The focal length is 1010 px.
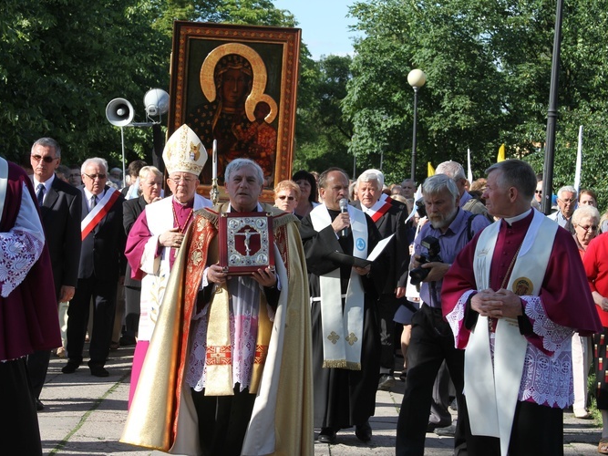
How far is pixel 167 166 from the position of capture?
7494 millimetres

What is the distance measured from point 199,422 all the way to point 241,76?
4.78m

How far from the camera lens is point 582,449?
25.6ft

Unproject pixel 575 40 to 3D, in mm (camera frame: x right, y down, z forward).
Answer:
(10217, -7046, 37921)

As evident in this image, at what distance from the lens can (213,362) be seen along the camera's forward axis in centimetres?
579

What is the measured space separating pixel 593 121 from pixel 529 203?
19.8m

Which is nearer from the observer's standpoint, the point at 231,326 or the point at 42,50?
the point at 231,326

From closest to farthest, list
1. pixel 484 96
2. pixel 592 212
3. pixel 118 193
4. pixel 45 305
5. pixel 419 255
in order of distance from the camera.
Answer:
pixel 45 305 → pixel 419 255 → pixel 592 212 → pixel 118 193 → pixel 484 96

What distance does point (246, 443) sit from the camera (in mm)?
5723

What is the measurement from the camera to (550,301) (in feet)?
17.6

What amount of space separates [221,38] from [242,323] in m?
4.77

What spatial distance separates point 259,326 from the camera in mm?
5955

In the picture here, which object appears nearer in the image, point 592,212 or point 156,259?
point 156,259

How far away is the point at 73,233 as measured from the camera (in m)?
8.36

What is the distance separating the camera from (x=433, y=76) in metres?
40.7

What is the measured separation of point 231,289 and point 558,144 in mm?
21952

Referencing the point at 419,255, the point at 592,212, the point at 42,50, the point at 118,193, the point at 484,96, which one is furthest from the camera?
the point at 484,96

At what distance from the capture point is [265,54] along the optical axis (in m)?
10.0

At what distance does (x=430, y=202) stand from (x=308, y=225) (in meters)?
1.32

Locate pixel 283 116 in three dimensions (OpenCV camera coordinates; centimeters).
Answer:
(-21, -111, 1001)

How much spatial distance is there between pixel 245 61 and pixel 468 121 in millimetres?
30678

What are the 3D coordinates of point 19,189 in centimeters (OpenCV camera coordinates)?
(-150, -20, 528)

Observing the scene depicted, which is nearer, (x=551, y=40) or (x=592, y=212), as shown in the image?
(x=592, y=212)
